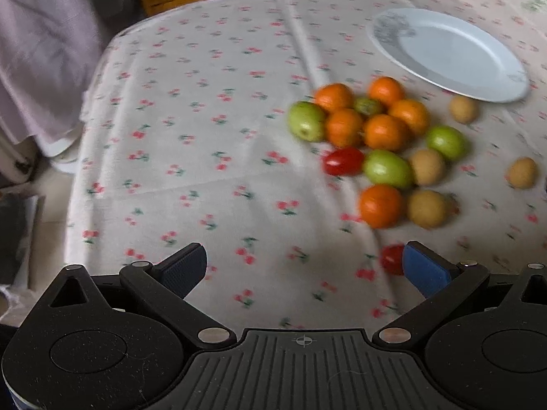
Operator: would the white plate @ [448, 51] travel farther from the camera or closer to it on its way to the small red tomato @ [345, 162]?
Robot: Closer
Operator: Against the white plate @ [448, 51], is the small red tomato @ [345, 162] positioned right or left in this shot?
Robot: Left
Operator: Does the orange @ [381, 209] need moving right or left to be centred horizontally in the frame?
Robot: Left
